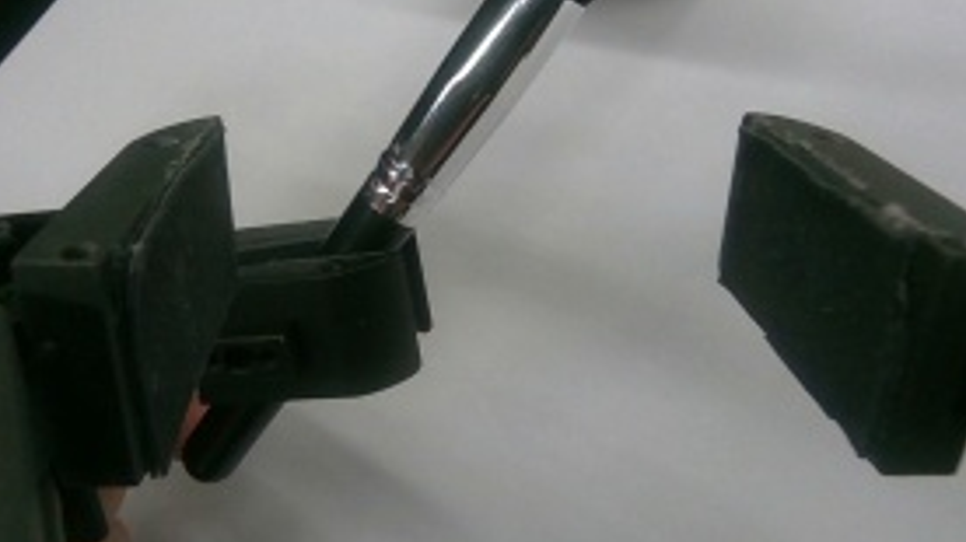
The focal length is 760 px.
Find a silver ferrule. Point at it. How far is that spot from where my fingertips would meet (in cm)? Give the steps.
Where the fingertips would meet: pixel (486, 232), depth ≈ 11.2 cm
Silver ferrule: pixel (523, 22), depth ≈ 11.9 cm
Ahead = object depth - fingertip depth = 11.9 - 11.2 = 0.7 cm
Right of the fingertips ≈ 0.6 cm
Down from the fingertips ≈ -3.2 cm
Distance = √(ahead² + right² + down²) = √(0.7² + 0.6² + (-3.2)²) = 3.3 cm
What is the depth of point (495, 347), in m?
0.216
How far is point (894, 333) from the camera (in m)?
0.075
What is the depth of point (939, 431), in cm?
7.6
